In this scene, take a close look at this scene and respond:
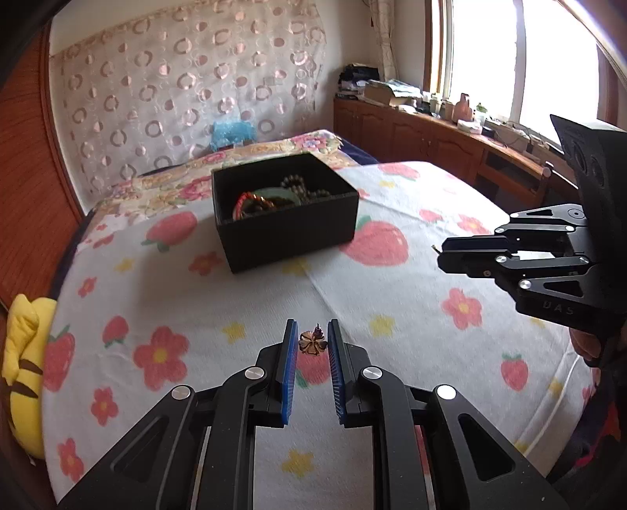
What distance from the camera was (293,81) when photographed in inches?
63.57

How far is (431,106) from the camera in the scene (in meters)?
1.363

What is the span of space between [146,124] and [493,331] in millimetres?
2217

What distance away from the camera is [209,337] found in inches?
6.70

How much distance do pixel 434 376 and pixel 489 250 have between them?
96 millimetres

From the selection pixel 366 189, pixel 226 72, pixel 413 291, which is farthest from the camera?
pixel 226 72

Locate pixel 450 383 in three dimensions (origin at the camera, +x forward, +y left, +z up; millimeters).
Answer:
(140, -100, -85)

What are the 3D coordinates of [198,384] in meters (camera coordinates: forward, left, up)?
(0.142, 0.081, -0.083)

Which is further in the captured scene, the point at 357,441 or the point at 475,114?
the point at 475,114

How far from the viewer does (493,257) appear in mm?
123

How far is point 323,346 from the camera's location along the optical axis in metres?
0.123

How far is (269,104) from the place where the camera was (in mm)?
1699

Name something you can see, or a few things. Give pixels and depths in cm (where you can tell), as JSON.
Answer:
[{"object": "yellow plush toy", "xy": [23, 372]}, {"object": "small bronze flower-shaped earring", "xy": [313, 342], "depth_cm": 12.5}, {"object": "pale green bangle", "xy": [274, 194]}, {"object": "red corded bracelet", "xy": [243, 198]}]

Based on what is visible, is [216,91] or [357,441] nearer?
[357,441]

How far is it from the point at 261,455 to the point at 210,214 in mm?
278

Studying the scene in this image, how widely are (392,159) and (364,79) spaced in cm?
84.9

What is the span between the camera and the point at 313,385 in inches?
5.76

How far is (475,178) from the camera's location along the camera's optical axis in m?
1.053
